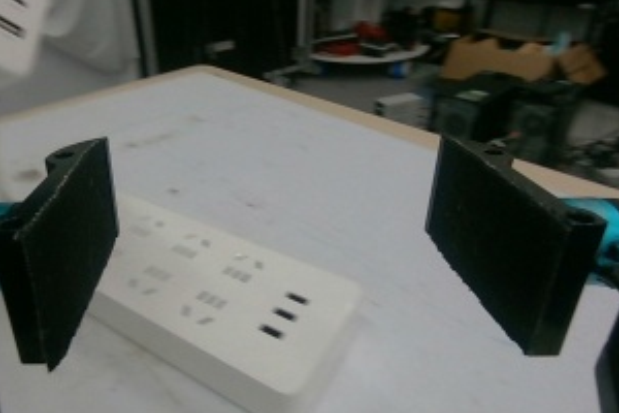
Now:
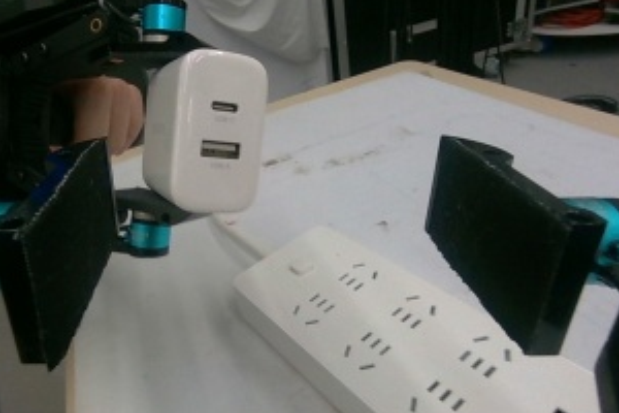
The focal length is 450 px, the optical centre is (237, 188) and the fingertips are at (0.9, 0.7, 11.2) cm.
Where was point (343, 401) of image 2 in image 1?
[129, 325]
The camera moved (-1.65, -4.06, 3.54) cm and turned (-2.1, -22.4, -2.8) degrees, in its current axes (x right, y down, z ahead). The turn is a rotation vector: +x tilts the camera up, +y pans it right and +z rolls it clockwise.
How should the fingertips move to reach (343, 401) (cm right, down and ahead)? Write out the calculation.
Match in image 1: (129, 325)
Lens distortion: small
Corrected for the turn = (129, 325) rotated by (2.1, 22.4, 2.8) degrees = (302, 304)
Disparity in y = 304 - 401 = -97 px
Pixels from centre = 304 - 188 = 116 px
Depth = (focal length * move down - pixels from centre * move ahead) / disparity = (450 * (-4.06) - 116 * 3.54) / (-97) = (-1827 - 410.64) / (-97) = -2237.64 / (-97) = 23.1 cm
Right of the camera = (x - centre x) * depth / focal length = (343 - 237) * 23.1 / 450 = 5.4 cm
Down from the camera = (y - centre y) * depth / focal length = (401 - 188) * 23.1 / 450 = 10.9 cm
From the fingertips = (right, down, depth) - fingertips = (5.4, 10.9, 23.1) - (0.9, 0.7, 11.2) = (4.5, 10.2, 11.9) cm
Between the fingers? no
